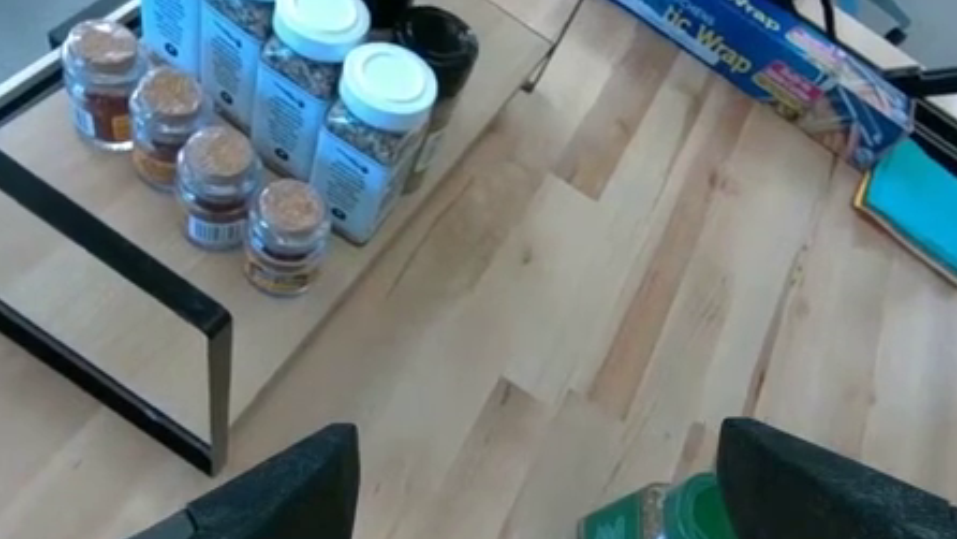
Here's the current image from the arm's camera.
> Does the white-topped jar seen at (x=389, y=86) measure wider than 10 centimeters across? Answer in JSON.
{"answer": false}
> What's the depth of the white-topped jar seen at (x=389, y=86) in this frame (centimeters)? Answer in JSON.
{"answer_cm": 32.1}
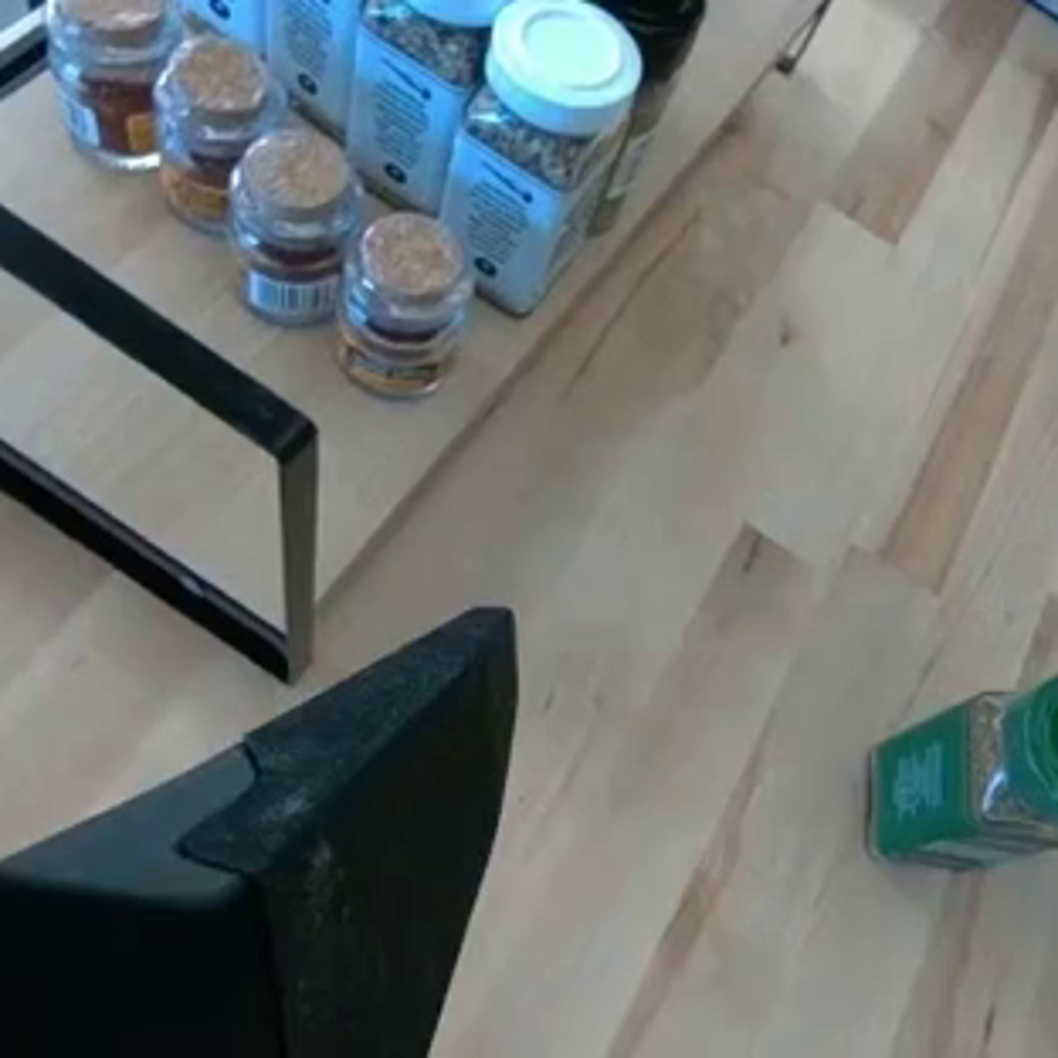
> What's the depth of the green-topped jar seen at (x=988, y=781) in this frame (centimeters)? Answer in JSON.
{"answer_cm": 33.5}
